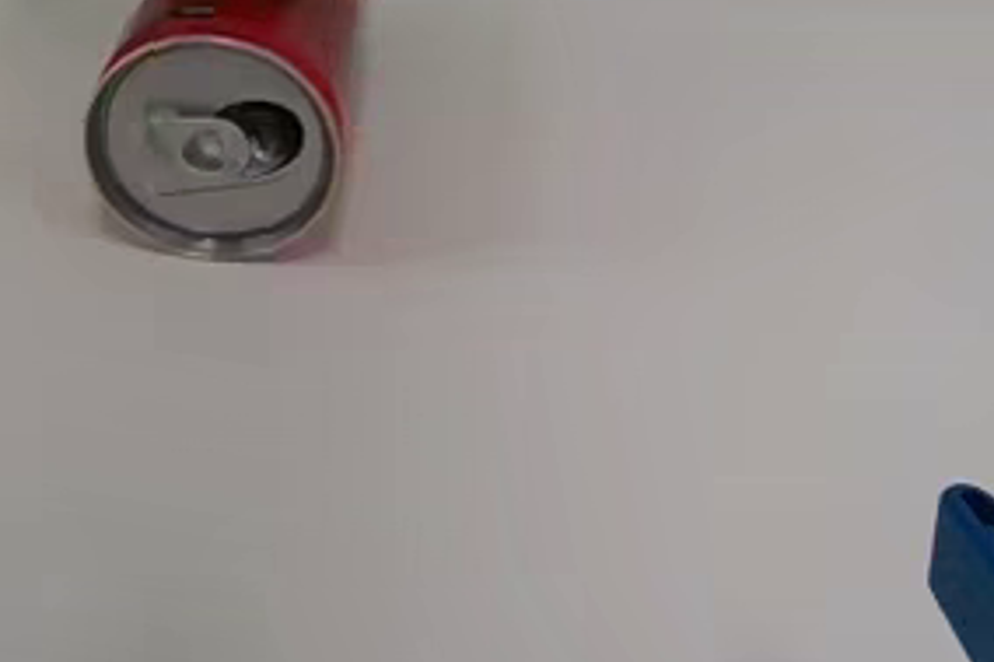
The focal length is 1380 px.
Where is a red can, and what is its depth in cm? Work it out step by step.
Location: (232, 50)
Edge pixels: (124, 42), (352, 72)
Size in pixels = √((352 - 124)² + (72 - 42)²) = 230 px
Actual size ≈ 4.9 cm
Distance = focal length × actual size / size in pixels = 1380 × 4.9 / 230 = 29.4 cm
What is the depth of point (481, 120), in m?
0.36
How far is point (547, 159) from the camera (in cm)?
34.6
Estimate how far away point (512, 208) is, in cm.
32.4
